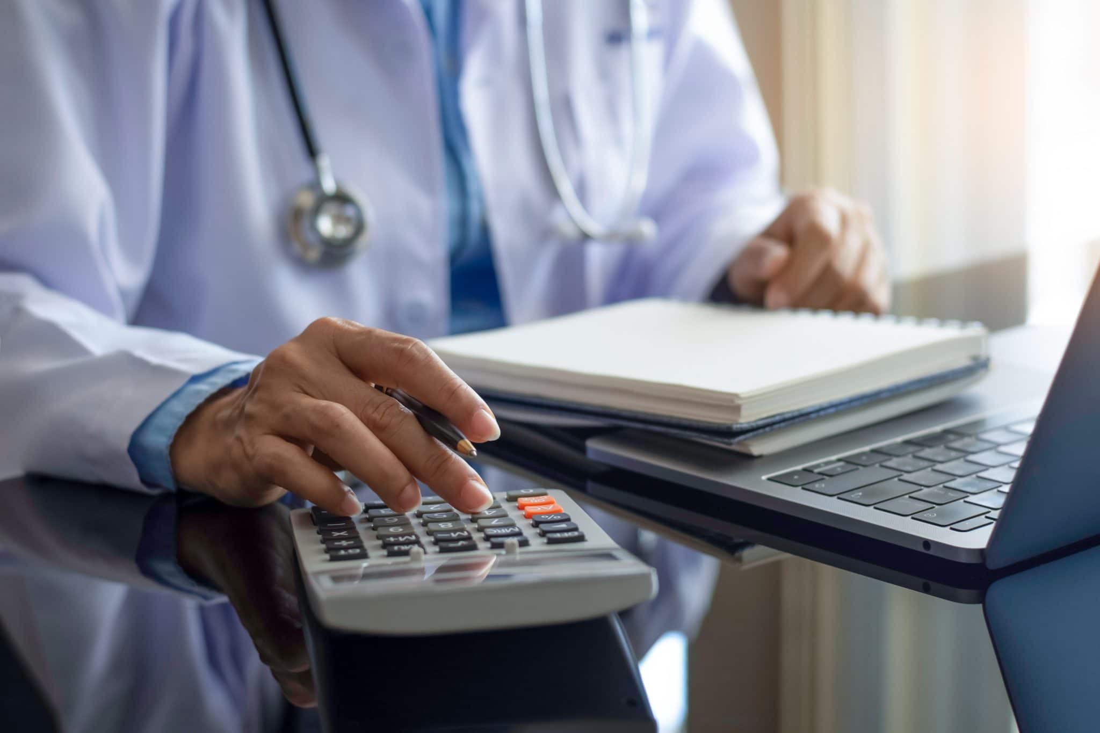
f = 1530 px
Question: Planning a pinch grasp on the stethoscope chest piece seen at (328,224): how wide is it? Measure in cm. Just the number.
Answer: 5

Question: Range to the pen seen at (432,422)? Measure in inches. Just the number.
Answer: 22

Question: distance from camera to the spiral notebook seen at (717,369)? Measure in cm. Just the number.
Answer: 65

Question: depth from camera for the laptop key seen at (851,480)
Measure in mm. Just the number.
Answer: 574

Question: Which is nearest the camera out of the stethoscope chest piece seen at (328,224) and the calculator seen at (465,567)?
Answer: calculator

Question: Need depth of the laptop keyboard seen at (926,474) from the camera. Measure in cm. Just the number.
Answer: 58

